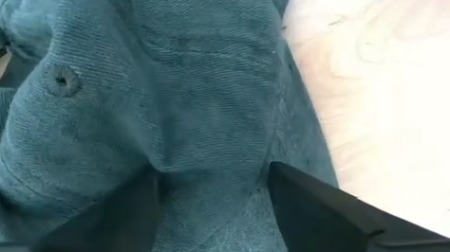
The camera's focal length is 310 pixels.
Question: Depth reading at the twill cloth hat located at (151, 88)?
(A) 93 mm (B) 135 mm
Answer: (A) 93 mm

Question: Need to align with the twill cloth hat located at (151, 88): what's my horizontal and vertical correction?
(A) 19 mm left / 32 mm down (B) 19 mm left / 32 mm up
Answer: (B) 19 mm left / 32 mm up

